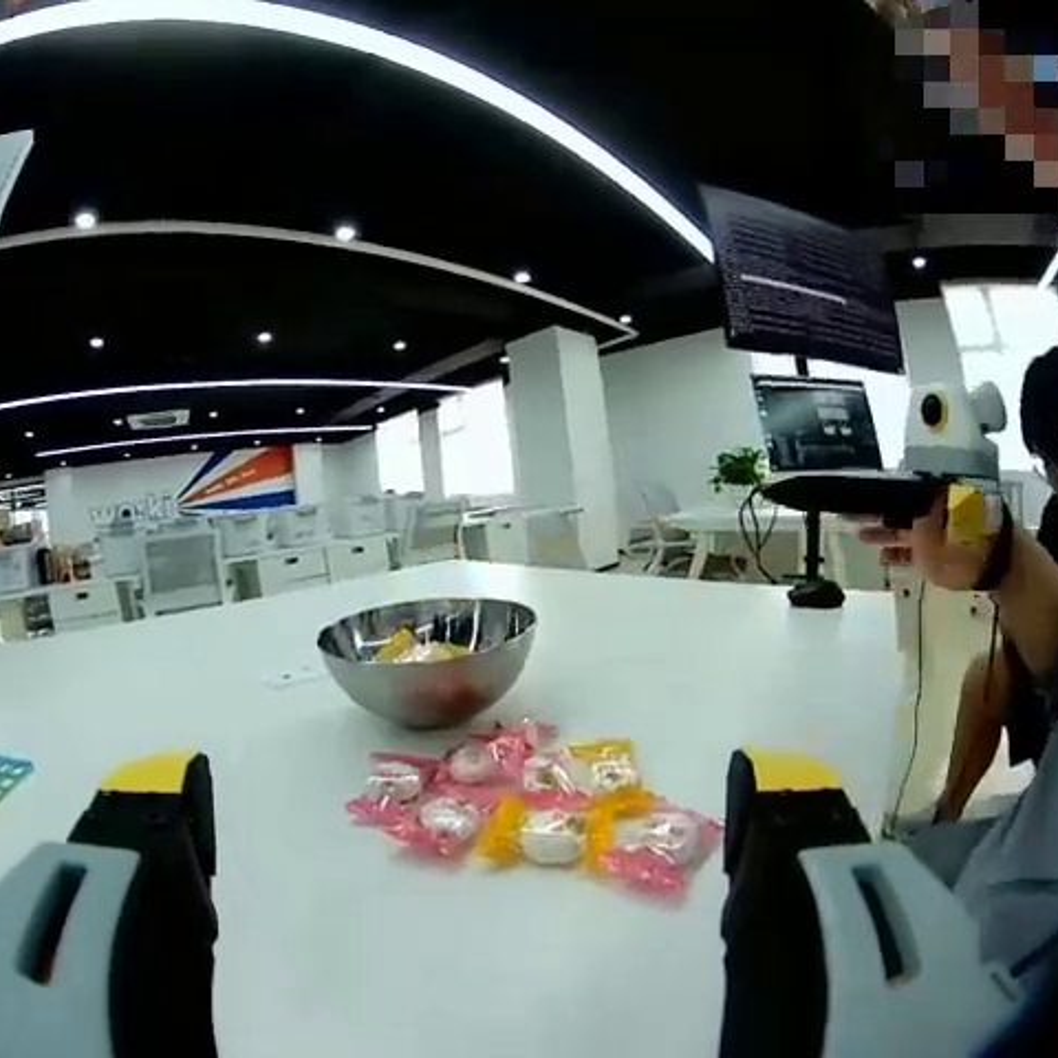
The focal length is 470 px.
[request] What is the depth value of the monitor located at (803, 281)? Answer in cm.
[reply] I'd say 67.6 centimetres.
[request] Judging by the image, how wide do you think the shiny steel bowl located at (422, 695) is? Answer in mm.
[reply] About 158 millimetres.
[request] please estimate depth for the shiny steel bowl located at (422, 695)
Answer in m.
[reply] I'd say 0.333 metres.
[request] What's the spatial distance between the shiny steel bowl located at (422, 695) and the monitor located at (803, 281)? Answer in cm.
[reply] 104.4 centimetres
